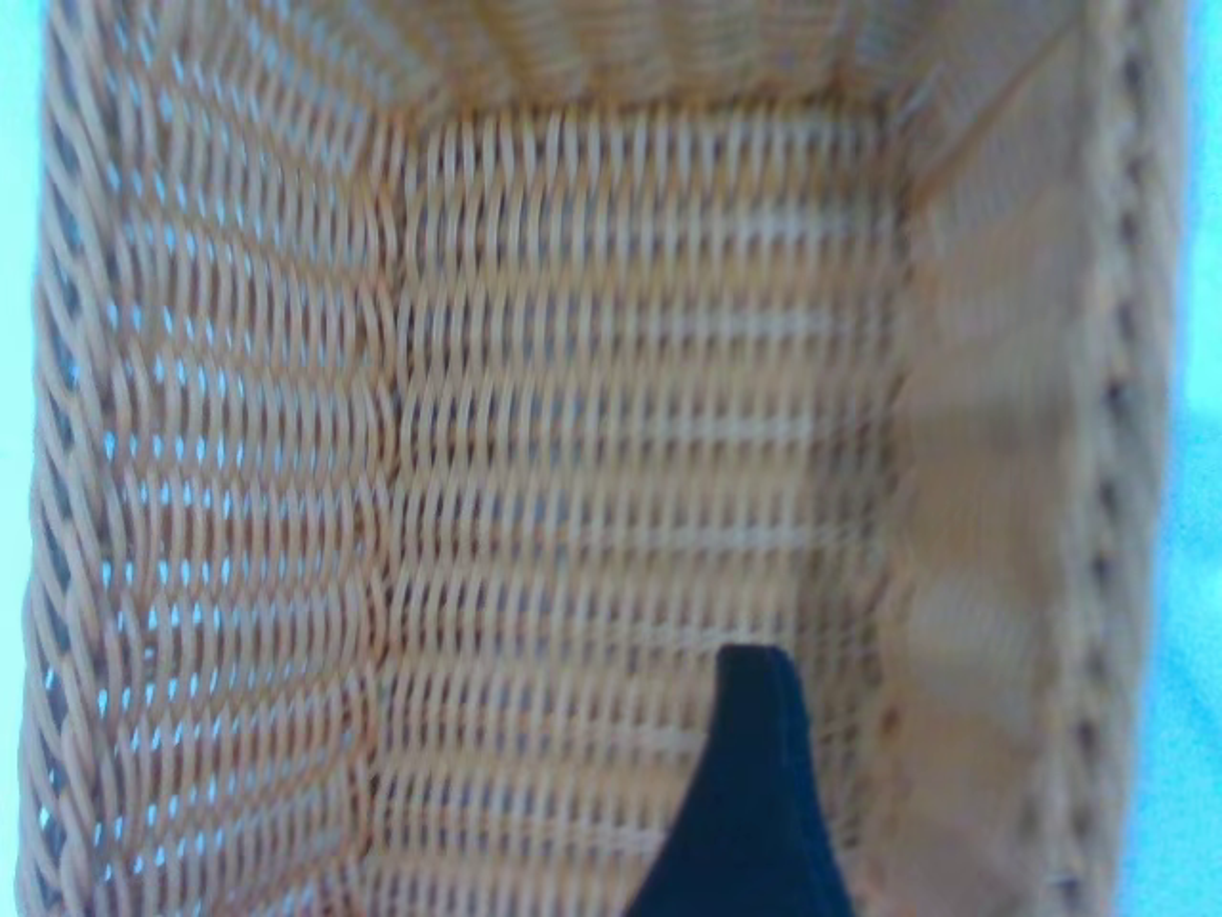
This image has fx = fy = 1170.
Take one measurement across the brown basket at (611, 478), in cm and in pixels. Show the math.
Physical size: about 19.2 cm
Opposite edges: (35, 458), (1163, 458)
Size in the image = 1163 - 35 = 1128 px
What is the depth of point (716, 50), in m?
0.261
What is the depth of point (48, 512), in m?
0.215
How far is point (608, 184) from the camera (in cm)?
28.8
